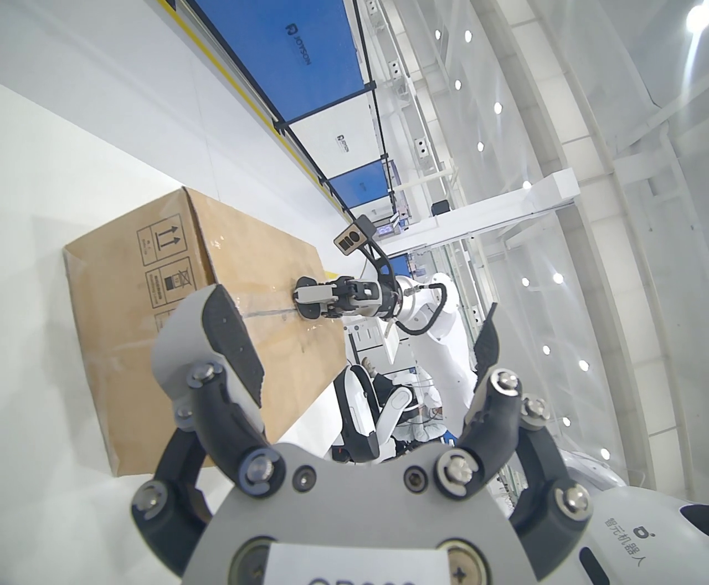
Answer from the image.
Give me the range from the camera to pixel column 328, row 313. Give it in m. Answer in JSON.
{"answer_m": 0.367}
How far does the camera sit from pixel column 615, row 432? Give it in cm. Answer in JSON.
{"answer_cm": 466.1}
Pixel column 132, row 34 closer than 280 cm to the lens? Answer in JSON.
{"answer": true}
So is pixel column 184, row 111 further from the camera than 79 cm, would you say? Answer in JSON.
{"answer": true}
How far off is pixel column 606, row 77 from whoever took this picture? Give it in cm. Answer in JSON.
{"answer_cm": 348.1}
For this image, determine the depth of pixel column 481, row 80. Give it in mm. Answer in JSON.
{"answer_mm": 4994}
